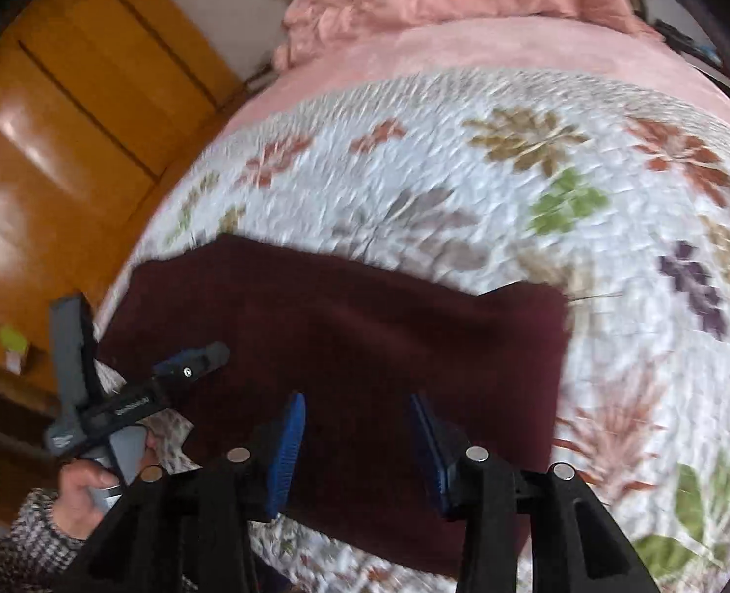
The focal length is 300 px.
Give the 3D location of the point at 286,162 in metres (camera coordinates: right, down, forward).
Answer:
(-0.127, -0.224, 0.451)

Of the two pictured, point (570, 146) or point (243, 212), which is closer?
point (570, 146)

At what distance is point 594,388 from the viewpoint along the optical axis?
0.500 feet

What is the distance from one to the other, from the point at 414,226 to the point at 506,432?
0.647 feet

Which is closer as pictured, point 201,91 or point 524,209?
point 524,209

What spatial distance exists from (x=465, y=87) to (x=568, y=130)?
0.204 m

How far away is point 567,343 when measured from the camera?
175mm

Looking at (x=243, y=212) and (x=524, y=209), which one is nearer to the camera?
(x=524, y=209)

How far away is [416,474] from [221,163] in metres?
0.727

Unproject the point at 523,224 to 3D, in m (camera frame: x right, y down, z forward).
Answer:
(0.140, -0.066, 0.234)

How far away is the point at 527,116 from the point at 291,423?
1.404ft

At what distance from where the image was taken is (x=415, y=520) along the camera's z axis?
0.145 meters

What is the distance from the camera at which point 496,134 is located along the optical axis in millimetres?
304

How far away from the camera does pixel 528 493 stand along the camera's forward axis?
61 mm

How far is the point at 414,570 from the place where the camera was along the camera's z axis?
132 mm

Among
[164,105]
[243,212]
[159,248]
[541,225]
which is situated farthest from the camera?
[164,105]

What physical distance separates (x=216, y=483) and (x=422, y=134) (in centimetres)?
40.7

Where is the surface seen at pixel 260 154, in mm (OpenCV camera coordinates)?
(-202, -286, 524)

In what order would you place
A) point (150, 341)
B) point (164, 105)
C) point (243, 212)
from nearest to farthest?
point (150, 341) → point (243, 212) → point (164, 105)

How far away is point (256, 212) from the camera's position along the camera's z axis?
0.407 m

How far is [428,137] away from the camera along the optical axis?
1.122 ft

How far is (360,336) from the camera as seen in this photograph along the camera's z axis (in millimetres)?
216

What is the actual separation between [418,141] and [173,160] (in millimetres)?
1866
